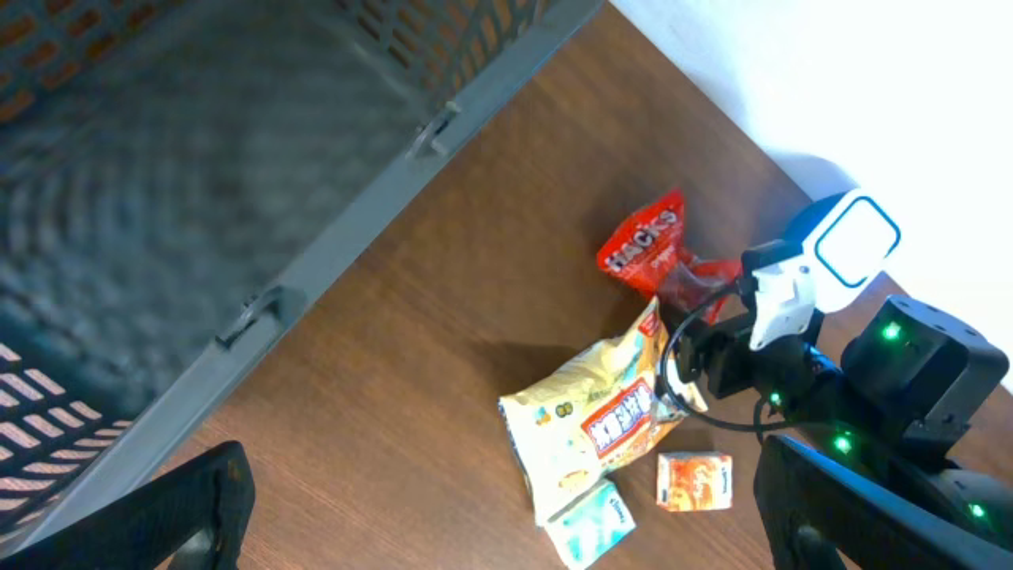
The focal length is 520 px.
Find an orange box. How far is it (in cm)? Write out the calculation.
Pixel: (694, 474)
Edges: (694, 453), (694, 510)
Apparent size = 510 - 453 = 57 px
Real size ≈ 5.7 cm
Distance from the camera = focal length · real size / apparent size = 520 · 5.7 / 57 = 52.0 cm
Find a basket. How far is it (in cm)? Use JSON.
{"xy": [230, 129], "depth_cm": 42.4}
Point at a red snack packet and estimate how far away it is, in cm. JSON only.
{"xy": [644, 258], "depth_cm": 51.1}
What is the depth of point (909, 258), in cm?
62.7
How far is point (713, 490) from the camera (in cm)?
52.9
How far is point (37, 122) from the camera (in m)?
0.38
